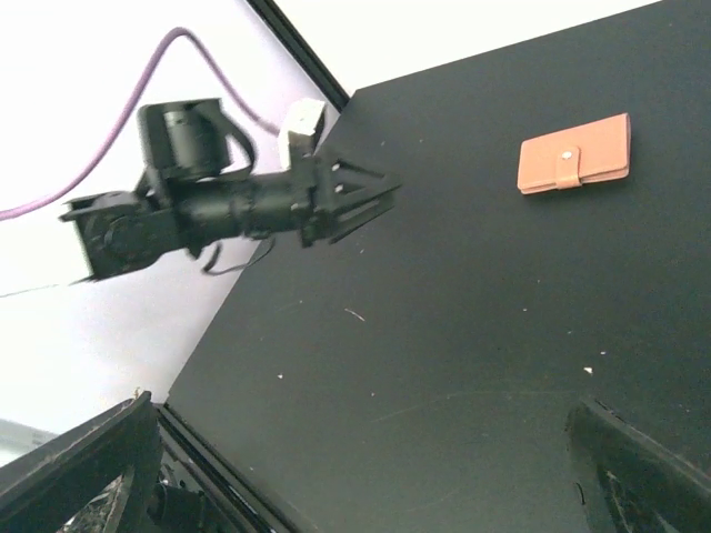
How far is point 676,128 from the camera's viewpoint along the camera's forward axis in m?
0.413

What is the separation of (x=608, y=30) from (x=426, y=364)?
484 millimetres

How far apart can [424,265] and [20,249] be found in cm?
38.8

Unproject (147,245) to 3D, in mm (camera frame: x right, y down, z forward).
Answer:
(-165, -18, 350)

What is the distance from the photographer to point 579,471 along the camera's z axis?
8.9cm

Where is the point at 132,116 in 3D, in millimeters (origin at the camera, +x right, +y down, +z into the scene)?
(-354, -246, 698)

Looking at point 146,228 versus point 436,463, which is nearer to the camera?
point 146,228

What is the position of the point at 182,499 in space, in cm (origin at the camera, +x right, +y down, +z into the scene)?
(-18.9, 26.0, 48.4)

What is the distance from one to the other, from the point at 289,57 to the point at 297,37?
0.040m

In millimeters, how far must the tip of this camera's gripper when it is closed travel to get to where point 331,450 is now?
394

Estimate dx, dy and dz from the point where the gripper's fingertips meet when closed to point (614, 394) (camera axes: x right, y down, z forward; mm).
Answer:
(196, 62, 228)

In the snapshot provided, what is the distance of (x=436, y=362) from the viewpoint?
0.436 metres

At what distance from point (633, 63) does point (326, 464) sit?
1.840 feet

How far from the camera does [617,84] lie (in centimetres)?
48.7

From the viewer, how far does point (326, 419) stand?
19.05 inches

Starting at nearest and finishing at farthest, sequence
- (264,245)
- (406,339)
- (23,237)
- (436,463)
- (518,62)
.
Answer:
(23,237)
(436,463)
(406,339)
(518,62)
(264,245)

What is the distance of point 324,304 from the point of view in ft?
1.945

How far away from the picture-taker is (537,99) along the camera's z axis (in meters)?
0.557

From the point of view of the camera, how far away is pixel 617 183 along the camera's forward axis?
420 mm

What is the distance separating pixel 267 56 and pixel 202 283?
0.456 meters

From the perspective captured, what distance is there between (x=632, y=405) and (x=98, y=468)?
351 millimetres

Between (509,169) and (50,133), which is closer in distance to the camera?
(509,169)

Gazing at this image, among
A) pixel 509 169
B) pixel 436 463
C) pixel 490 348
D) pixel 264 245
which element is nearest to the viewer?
pixel 436 463

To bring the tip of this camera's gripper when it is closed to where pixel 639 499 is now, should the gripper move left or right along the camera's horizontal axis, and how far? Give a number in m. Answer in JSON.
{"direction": "right", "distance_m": 0.048}

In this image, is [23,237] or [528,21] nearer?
[23,237]

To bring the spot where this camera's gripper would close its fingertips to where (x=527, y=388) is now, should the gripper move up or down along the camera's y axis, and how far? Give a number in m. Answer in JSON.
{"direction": "down", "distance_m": 0.069}

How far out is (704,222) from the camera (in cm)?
35.1
